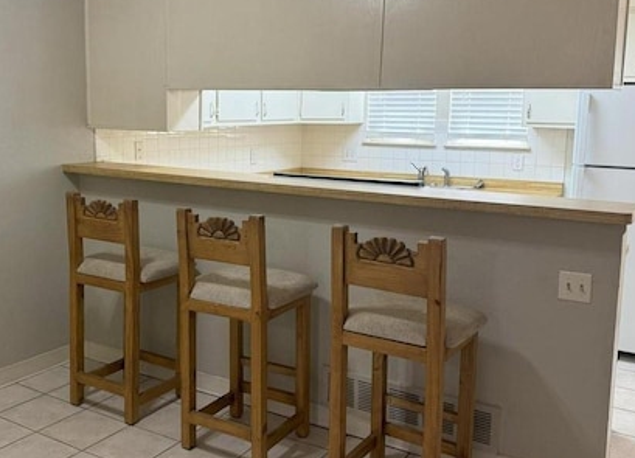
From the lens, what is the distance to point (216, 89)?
3453 mm

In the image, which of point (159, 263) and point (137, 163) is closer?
point (159, 263)

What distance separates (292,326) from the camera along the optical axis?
3275 mm

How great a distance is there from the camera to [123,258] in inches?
126

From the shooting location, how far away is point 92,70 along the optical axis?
12.3ft

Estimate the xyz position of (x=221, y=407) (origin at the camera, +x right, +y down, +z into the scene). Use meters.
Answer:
(-0.43, 0.80, 3.12)

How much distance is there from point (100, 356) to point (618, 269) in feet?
9.03

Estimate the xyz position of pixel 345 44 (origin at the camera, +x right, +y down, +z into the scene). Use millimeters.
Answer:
(123, -822, 3041)

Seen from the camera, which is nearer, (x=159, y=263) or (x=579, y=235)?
(x=579, y=235)

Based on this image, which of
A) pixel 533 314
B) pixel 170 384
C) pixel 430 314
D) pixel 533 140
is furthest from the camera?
pixel 533 140

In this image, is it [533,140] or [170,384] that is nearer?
[170,384]

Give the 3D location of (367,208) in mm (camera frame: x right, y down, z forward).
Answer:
(211, -89, 2992)

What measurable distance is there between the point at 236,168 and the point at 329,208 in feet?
6.63

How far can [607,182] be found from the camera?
418 cm

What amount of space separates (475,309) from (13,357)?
2390 millimetres

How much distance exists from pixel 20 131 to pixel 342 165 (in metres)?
2.87

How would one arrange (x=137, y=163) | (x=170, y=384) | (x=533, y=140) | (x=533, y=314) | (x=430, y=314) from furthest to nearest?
(x=533, y=140) > (x=137, y=163) > (x=170, y=384) > (x=533, y=314) > (x=430, y=314)

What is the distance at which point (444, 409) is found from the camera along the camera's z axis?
9.70 ft

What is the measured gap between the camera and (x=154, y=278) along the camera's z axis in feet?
10.4

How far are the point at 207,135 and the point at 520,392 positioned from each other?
2675 millimetres

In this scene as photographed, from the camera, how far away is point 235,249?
2.73 metres

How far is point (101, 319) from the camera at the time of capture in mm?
3890

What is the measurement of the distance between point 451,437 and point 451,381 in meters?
0.27
